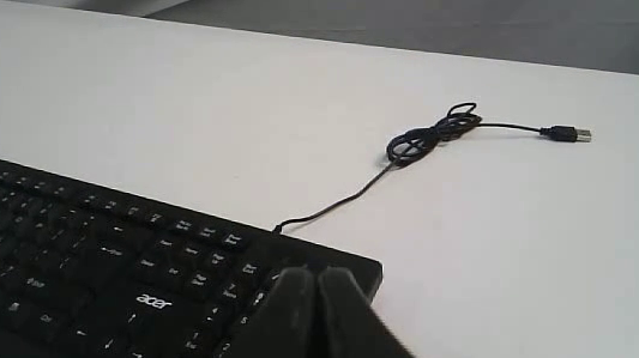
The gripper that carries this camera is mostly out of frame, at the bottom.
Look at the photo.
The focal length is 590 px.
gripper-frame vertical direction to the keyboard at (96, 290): down
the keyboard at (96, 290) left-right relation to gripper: left
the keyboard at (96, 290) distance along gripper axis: 207 millimetres
